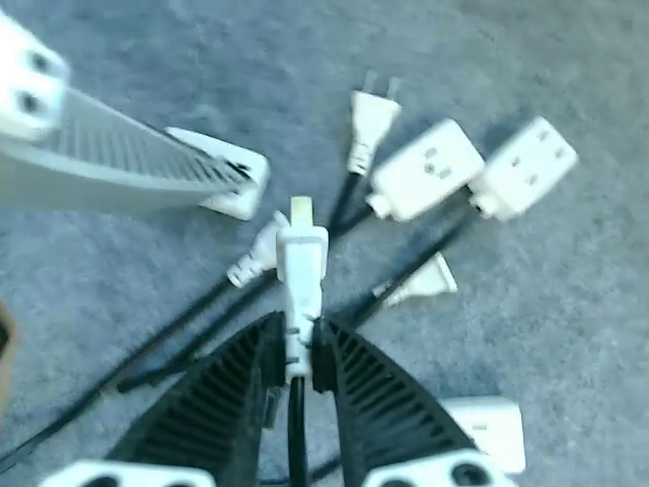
[request] Q: distance between the surface at [473, 64] and the white two-prong plug at [301, 255]?
A: 2.2 inches
B: 12.2 inches
C: 6.8 inches
D: 3.9 inches
[reply] C: 6.8 inches
[request] how far between the surface at [568, 458] and the surface at [76, 156]
A: 9.7 inches
B: 5.6 inches
[reply] A: 9.7 inches
[request] Camera distance of the surface at [357, 276]?
A: 13.3 inches
B: 9.0 inches
[reply] B: 9.0 inches
[request] How far does the white two-prong plug at [301, 255] lie from the point of view of this shot?
A: 5.3 inches
B: 1.4 inches
C: 2.8 inches
[reply] A: 5.3 inches
[request] Okay, the surface at [56, 103] versus the surface at [600, 203]: which one's closer to the camera?
A: the surface at [600, 203]
B: the surface at [56, 103]
[reply] B: the surface at [56, 103]
